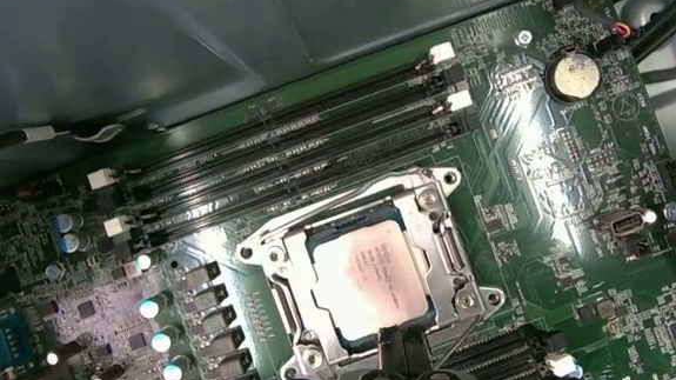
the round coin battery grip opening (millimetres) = 23
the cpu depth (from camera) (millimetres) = 195
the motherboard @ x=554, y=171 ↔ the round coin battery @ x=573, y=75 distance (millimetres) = 42
